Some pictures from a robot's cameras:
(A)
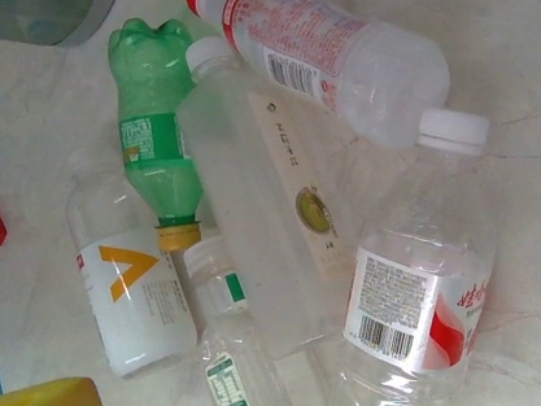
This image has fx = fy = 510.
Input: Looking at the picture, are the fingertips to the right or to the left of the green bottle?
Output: Right.
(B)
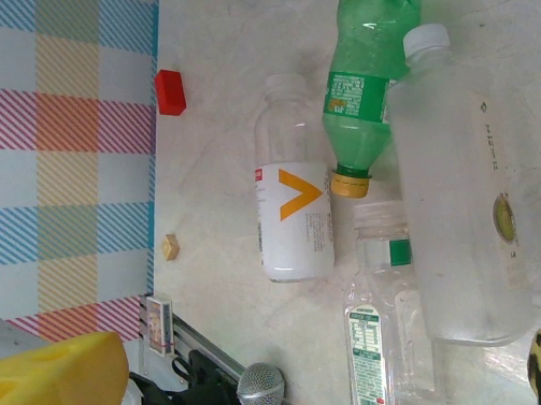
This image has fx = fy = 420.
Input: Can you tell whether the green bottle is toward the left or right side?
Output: Right.
